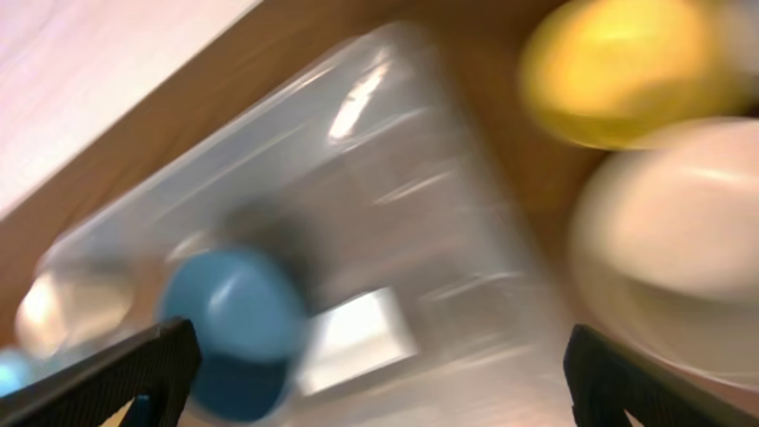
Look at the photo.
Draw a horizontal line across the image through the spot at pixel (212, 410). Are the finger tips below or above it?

Above

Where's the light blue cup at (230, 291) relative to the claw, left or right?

Left

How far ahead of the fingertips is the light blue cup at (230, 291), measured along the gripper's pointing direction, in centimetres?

Roughly 26.6cm

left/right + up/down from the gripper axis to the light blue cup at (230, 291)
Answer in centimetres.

15.7cm left / 17.7cm down

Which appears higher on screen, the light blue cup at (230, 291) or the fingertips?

The light blue cup at (230, 291)

